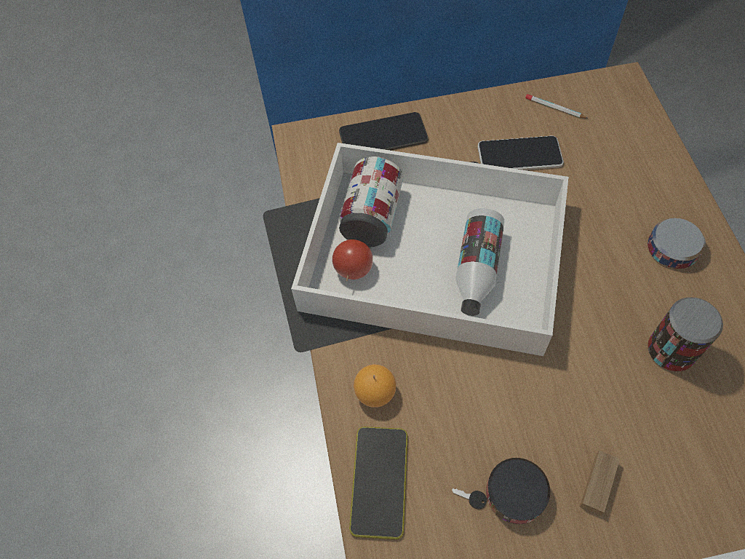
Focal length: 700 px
> For this image, determine the depth of the can at (684, 333). Give it in metres. Just the number.
0.99
> Give me the range from the camera to the jar at (371, 201). Give it in metres. Just the number.
1.15
> Find the distance between the phone at (386, 132) and the camera. Give it in metres. Just the number.
1.33
> depth of the spot at (582, 389)
Give it in metres. Just the number.
1.07
> Distance from the phone at (386, 132) to the jar at (371, 201)? Give it in metres. Just the number.
0.24
